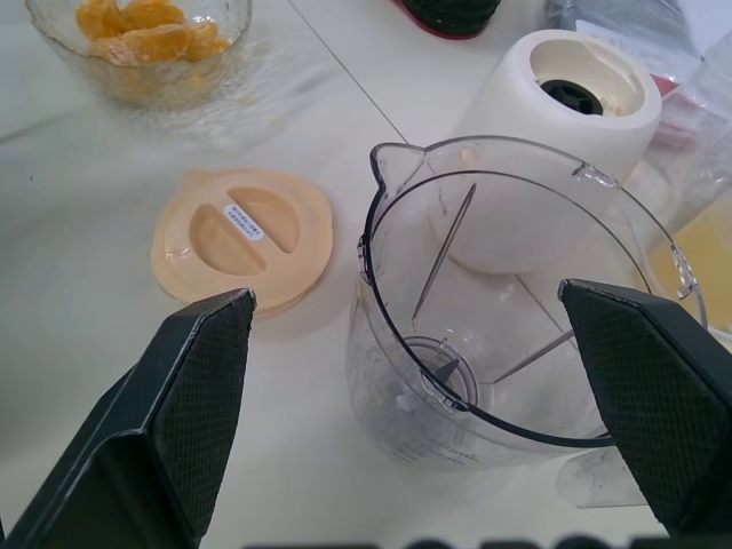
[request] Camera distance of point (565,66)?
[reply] About 318 mm.
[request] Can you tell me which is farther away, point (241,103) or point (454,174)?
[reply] point (241,103)
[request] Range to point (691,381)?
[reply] 62 mm, roughly.
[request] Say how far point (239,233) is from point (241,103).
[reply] I get 170 mm.
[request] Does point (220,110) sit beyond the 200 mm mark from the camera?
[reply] Yes
